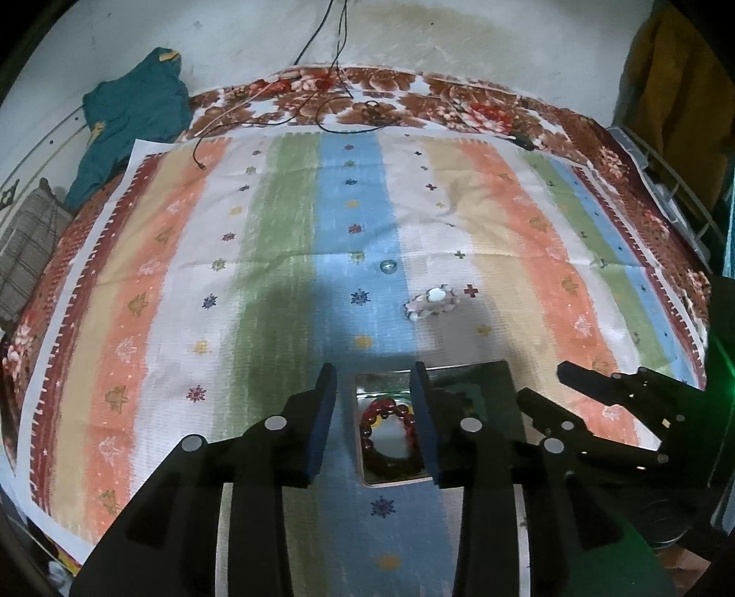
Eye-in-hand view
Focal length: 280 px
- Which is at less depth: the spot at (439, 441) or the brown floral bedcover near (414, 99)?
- The spot at (439, 441)
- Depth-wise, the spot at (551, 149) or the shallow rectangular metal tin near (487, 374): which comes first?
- The shallow rectangular metal tin near (487, 374)
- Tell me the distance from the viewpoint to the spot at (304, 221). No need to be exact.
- ~39 cm
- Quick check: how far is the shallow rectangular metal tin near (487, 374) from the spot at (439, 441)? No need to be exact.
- ~20 cm
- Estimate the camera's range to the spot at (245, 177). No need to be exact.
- ~44 cm
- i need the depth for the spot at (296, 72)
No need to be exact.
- ~65 cm
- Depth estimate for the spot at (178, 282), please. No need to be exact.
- ~32 cm
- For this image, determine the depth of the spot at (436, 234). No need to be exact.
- ~39 cm
